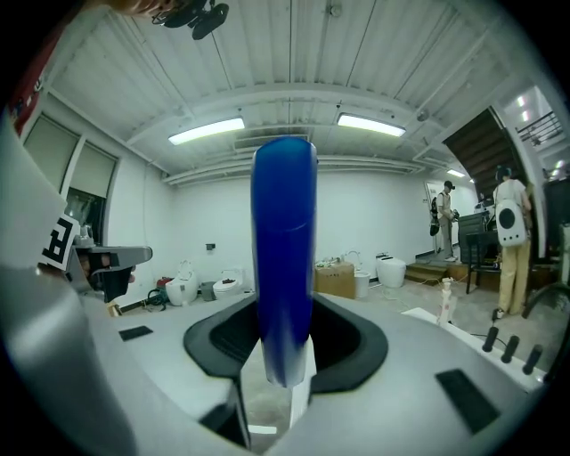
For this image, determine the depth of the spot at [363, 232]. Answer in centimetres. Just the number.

264.6

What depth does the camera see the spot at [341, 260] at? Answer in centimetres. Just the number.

217.5

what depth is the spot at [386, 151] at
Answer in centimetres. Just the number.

252.5

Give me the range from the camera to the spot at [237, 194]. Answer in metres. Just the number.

2.767

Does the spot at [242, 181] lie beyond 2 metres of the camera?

Yep

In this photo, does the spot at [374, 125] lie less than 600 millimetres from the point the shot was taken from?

Nope

